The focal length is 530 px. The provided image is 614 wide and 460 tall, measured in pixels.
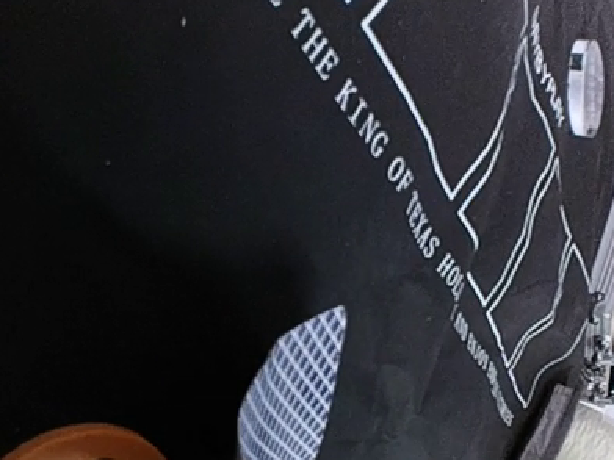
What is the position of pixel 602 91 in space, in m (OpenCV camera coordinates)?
(0.197, -0.093, 0.312)

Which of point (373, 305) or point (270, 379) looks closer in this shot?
point (270, 379)

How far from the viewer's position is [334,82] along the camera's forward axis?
0.122m

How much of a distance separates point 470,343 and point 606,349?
25.9 centimetres

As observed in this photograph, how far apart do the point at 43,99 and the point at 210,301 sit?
0.173ft

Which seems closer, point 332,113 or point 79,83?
point 79,83

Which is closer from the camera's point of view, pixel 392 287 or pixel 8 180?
pixel 8 180

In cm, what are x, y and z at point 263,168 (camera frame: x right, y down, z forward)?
(-0.9, -1.3, 11.2)

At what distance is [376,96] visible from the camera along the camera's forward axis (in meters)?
0.134

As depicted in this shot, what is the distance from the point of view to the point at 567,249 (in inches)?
11.96

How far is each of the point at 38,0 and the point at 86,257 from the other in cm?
4.3

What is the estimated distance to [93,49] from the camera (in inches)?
3.11

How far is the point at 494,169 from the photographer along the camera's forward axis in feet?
0.646

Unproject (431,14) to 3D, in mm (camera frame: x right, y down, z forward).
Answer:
(38, -63, 147)

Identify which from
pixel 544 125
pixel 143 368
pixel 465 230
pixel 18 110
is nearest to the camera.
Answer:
pixel 18 110

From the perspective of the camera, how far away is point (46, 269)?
0.260 feet

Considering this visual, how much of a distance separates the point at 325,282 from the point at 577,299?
0.261 m

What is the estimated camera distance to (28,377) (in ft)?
0.260

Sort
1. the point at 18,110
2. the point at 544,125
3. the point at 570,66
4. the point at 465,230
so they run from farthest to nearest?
1. the point at 570,66
2. the point at 544,125
3. the point at 465,230
4. the point at 18,110

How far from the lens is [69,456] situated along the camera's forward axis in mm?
85

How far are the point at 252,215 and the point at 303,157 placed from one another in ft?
0.060

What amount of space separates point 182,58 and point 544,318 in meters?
0.268

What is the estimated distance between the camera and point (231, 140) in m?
0.104
